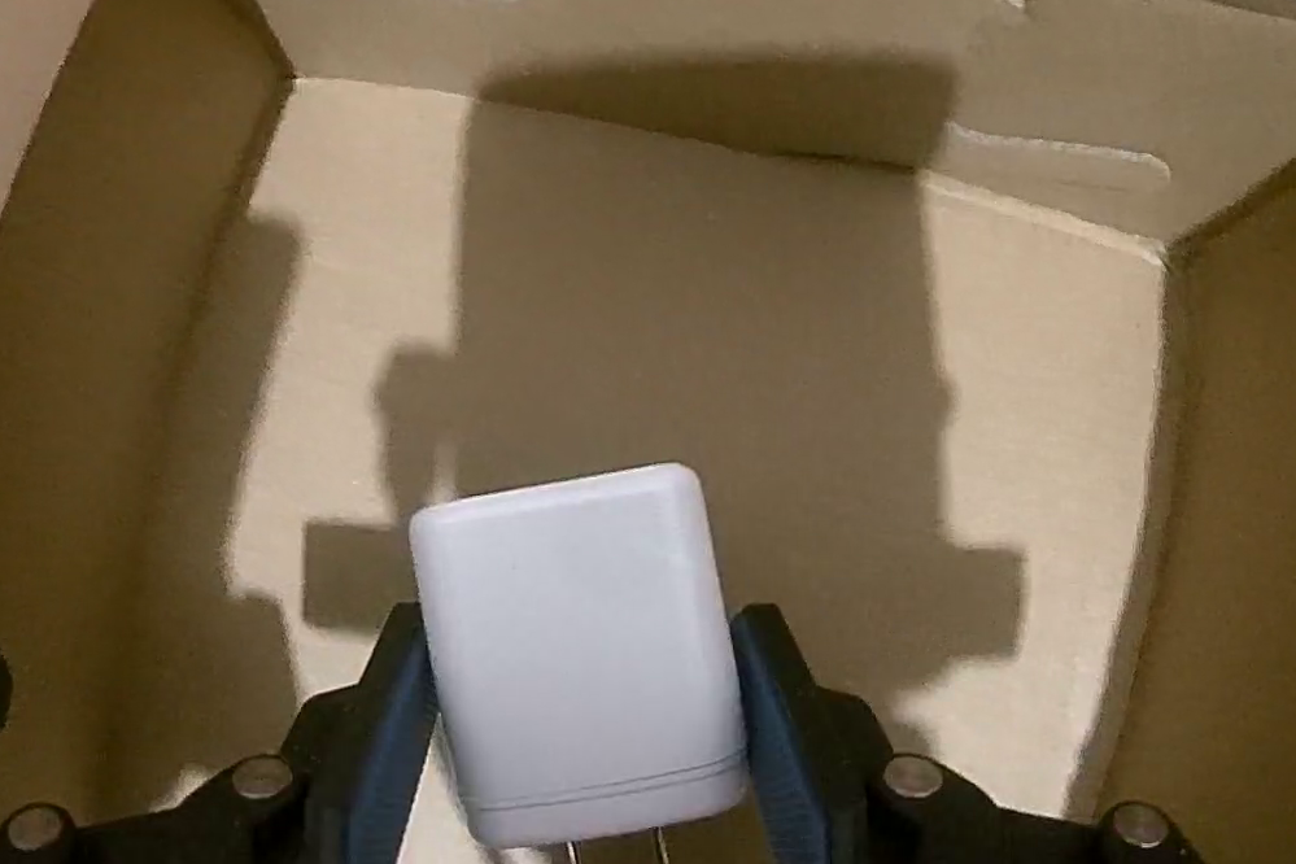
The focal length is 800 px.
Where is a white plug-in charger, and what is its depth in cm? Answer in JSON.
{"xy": [576, 628], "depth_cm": 10.5}
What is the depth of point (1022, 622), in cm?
13.4
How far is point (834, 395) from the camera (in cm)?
14.5
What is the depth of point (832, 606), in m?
0.139
